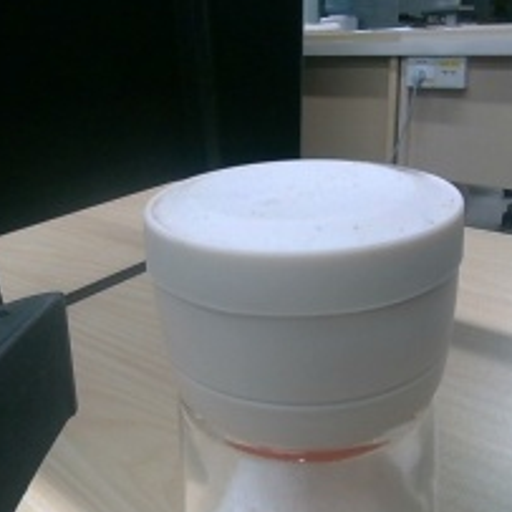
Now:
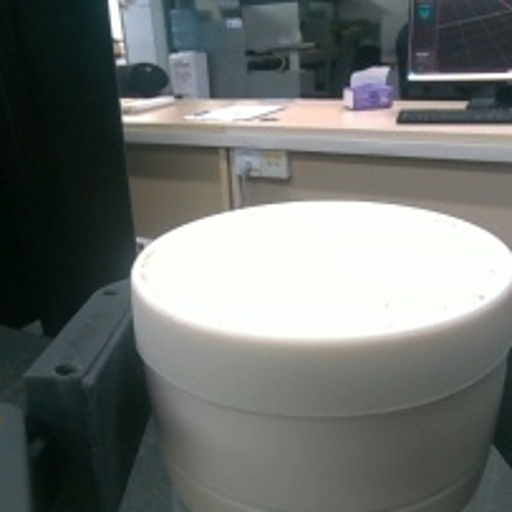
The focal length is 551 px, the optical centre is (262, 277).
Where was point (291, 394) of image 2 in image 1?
moved
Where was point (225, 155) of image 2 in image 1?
[397, 66]
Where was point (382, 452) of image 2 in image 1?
moved
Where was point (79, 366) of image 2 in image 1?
on the gripper
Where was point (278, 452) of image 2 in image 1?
moved
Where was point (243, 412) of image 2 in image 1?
moved
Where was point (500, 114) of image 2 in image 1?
out of view
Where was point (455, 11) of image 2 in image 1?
out of view
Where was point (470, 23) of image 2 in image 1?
out of view
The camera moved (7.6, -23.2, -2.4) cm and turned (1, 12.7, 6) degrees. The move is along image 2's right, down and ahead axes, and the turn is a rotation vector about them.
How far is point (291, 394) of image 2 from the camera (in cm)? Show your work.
In image 1: it moved, so can't triangulate
Depth by eye ≈ 6.3 cm
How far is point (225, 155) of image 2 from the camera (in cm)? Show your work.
In image 1: (397, 66)
Lens distortion: small
Without the rotation = (397, 66) rotated by (-1, -12.7, -6) degrees = (251, 76)
Parallax in y = 76 − 155 = -79 px
Pixels from centre = 76 − 277 = -201 px
Depth = (focal length × move down − pixels from centre × move ahead) ÷ parallax = (551 × (-23.2) − (-201) × (-2.4)) ÷ (-79) = (-12783.2 − 482.4) ÷ (-79) = -13265.6 ÷ (-79) = 167.9 cm
